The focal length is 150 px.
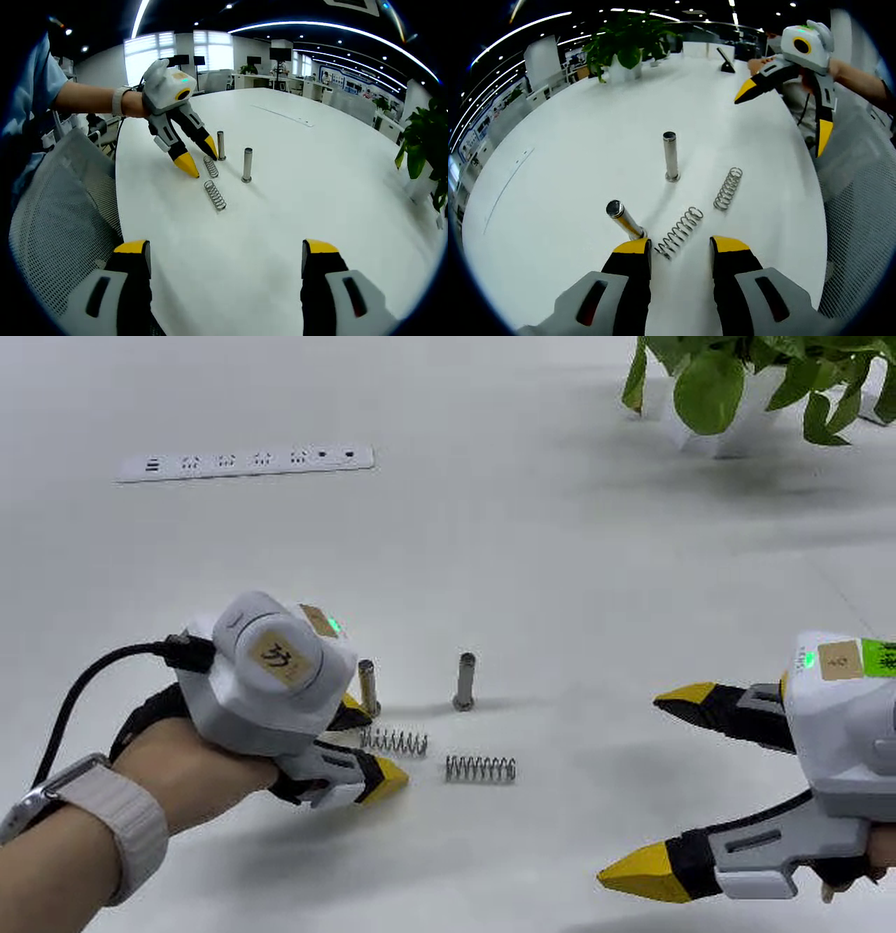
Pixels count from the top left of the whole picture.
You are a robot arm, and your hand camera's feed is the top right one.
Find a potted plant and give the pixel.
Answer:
[627, 45]

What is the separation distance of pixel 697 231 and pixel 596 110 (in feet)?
1.171

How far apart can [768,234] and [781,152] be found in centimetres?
14.2

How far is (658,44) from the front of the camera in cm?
39.4

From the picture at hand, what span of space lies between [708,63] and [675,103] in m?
0.697

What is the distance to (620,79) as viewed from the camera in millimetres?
456

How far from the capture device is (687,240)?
124mm

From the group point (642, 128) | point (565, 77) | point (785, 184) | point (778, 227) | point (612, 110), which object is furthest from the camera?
point (565, 77)

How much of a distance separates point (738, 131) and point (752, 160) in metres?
0.070

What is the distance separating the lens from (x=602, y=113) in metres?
0.294

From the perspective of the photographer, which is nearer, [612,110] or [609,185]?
[609,185]

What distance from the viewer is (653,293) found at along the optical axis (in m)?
0.091

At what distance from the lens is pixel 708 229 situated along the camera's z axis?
130mm

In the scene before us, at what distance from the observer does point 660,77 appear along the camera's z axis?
0.482 m

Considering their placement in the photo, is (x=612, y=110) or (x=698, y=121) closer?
(x=698, y=121)

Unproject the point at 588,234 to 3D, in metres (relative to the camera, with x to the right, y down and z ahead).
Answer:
(-0.093, 0.067, 0.124)

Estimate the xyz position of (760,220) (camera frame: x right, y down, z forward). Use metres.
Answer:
(0.086, 0.053, 0.131)

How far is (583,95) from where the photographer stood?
0.430m
